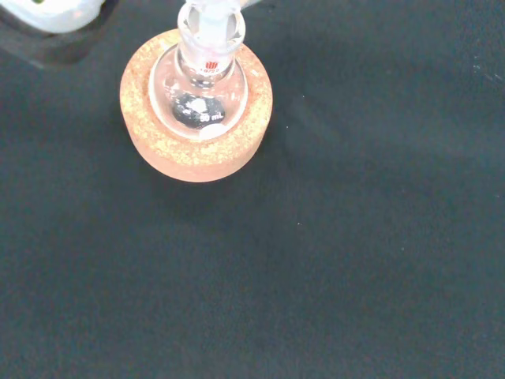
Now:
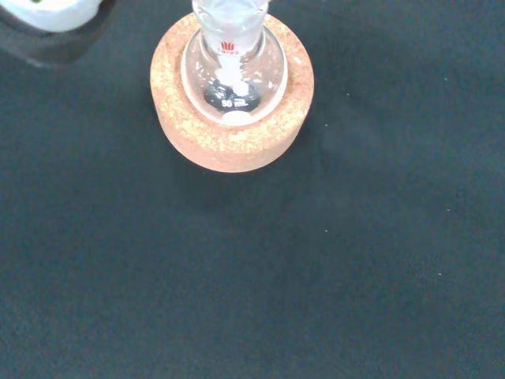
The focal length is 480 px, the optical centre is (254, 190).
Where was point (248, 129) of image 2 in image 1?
[217, 141]
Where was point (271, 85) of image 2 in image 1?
[233, 98]
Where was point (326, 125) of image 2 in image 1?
[286, 127]
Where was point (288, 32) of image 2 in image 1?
[243, 48]
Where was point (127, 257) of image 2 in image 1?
[119, 272]
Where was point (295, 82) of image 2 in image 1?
[255, 93]
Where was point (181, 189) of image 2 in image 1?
[161, 203]
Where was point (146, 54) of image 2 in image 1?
[111, 79]
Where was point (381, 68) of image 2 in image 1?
[329, 69]
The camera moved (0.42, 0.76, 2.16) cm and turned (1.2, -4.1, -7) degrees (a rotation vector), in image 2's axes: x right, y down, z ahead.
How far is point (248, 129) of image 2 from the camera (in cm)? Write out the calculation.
In image 1: (217, 141)
Lens distortion: small
Without the rotation = (217, 141) rotated by (-1.2, 4.1, 7) degrees = (257, 149)
Disparity in y = 149 - 129 = 20 px
Pixels from centre = 149 - 190 = -41 px
Depth = (focal length · move down - pixels from centre · move ahead) / disparity = (480 · 0.76 - (-41) · 2.16) / 20 = (364.8 - (-88.56)) / 20 = 453.36 / 20 = 22.7 cm
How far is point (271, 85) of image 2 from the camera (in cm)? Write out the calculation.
In image 1: (233, 98)
Lens distortion: small
Without the rotation = (233, 98) rotated by (-1.2, 4.1, 7) degrees = (278, 109)
Disparity in y = 109 - 85 = 24 px
Pixels from centre = 109 - 190 = -81 px
Depth = (focal length · move down - pixels from centre · move ahead) / disparity = (480 · 0.76 - (-81) · 2.16) / 24 = (364.8 - (-174.96)) / 24 = 539.76 / 24 = 22.5 cm
